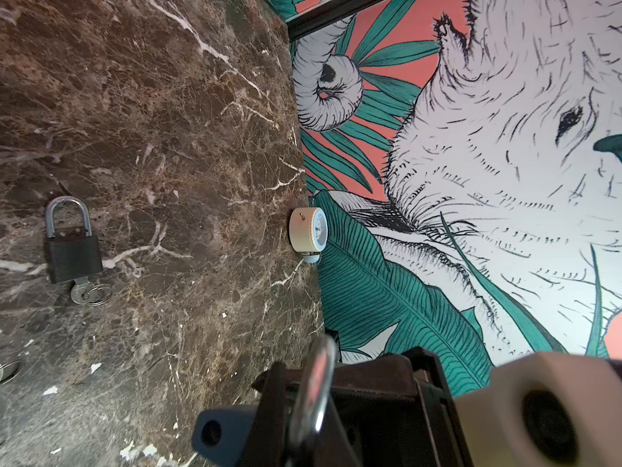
Q: Estimate how far from the lens the spot at pixel (x=290, y=255) is. (in meters)
A: approx. 0.513m
Q: Please report the distance between the lens and the spot at pixel (x=566, y=276). (in meters)
A: approx. 0.519m
Q: Tell me the distance from the camera to the spot at pixel (x=164, y=129). (in meters)
A: approx. 0.270m
